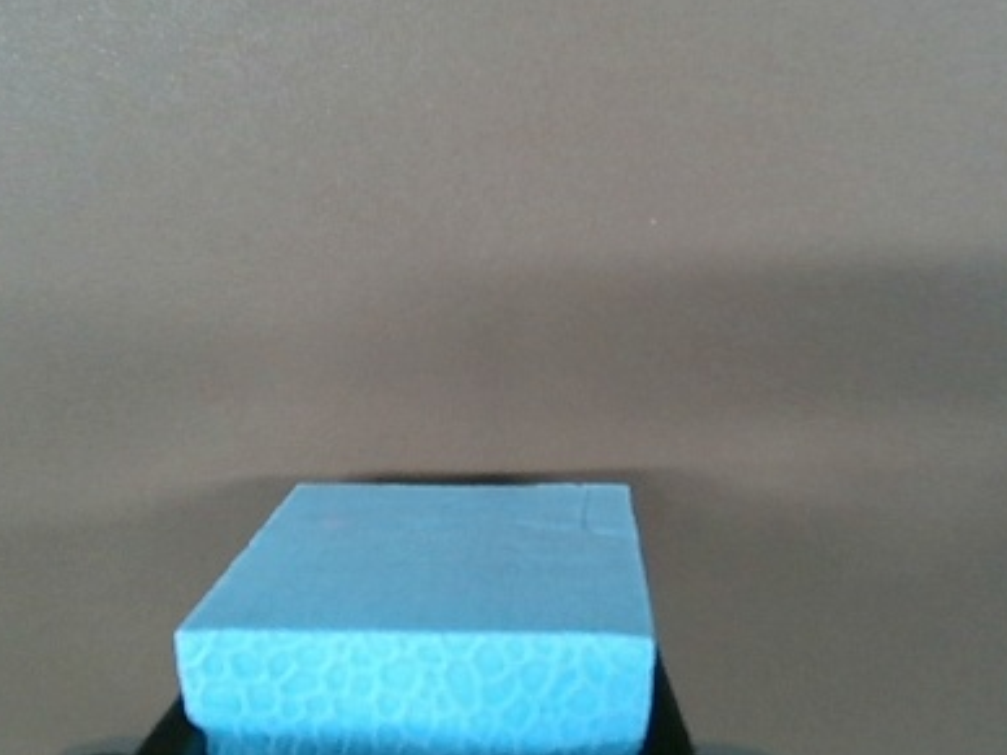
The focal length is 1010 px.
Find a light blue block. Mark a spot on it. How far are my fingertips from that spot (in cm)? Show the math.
Where the fingertips would meet: pixel (444, 691), depth ≈ 16.4 cm
Light blue block: pixel (419, 660), depth ≈ 12.3 cm
Forward = object depth - fingertip depth = 12.3 - 16.4 = -4.1 cm
Right of the fingertips ≈ 0.0 cm
Down from the fingertips ≈ -1.9 cm
Straight-line distance = sqrt(forward^2 + right^2 + down^2) = sqrt((-4.1)^2 + 0.0^2 + (-1.9)^2) = 4.5 cm
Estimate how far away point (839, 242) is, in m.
0.19
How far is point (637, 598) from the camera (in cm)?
13.4
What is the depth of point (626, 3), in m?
0.18
